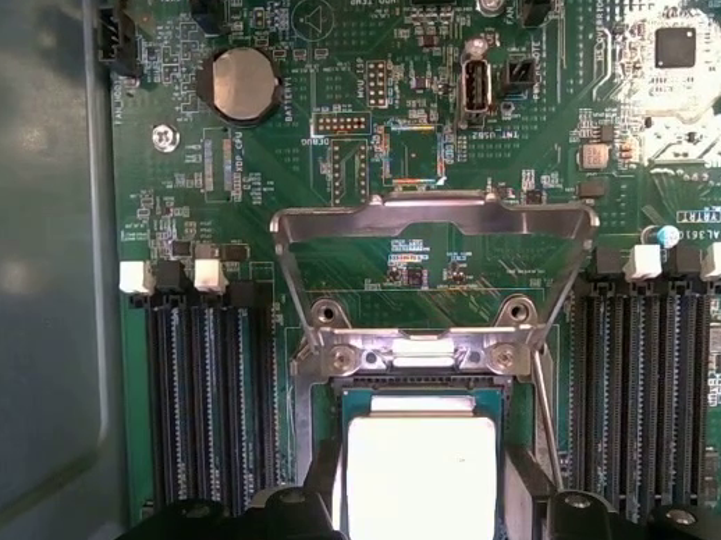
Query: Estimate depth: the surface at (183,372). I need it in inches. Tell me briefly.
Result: The range from the camera to the surface at (183,372) is 6 in.
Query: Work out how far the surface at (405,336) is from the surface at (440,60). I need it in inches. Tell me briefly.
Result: The surface at (405,336) and the surface at (440,60) are 3 in apart.
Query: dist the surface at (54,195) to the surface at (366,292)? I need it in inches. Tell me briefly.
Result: The estimated distance from the surface at (366,292) to the surface at (54,195) is 3 in.
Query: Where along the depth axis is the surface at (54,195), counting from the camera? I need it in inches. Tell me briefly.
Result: The surface at (54,195) is at a depth of 6 in.
